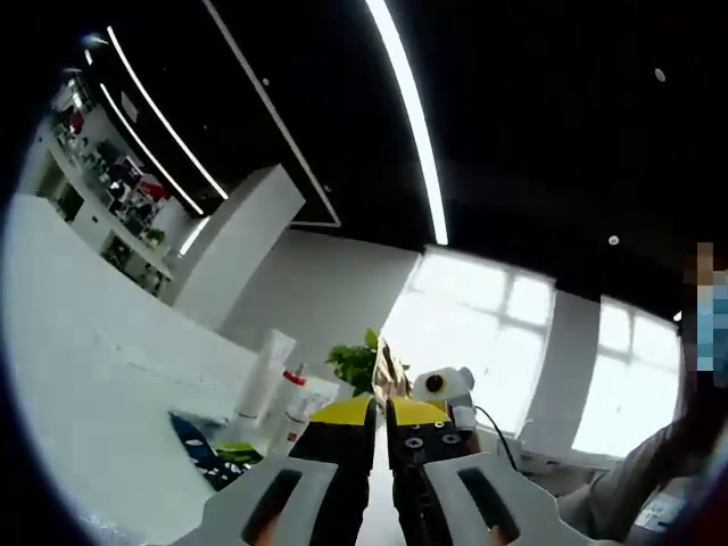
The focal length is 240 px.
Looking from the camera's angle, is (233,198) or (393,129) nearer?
(393,129)

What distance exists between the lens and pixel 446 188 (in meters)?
2.160

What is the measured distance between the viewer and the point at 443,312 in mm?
2515

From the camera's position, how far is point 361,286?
2929mm

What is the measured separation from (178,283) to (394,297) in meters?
2.539

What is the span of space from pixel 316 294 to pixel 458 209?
1.979m

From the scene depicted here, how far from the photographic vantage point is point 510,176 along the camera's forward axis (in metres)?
1.720

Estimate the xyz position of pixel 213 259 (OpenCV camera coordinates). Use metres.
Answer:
(-1.818, -0.300, 2.248)

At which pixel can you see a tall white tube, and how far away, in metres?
(264, 375), 0.331 metres

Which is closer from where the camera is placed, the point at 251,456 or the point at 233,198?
the point at 251,456

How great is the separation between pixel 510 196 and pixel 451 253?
1.102 meters

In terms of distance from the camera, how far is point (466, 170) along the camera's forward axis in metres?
1.884

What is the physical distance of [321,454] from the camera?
0.201 ft

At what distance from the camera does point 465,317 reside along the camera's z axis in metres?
2.401

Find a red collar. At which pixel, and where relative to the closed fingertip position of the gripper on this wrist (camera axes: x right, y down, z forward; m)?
[295,377], offset (-0.138, 0.107, 0.259)

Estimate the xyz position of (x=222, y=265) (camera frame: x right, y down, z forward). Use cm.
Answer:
(-176.3, -24.3, 236.6)

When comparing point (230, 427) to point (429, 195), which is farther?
point (429, 195)

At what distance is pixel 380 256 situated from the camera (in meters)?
3.072

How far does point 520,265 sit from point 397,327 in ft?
5.351
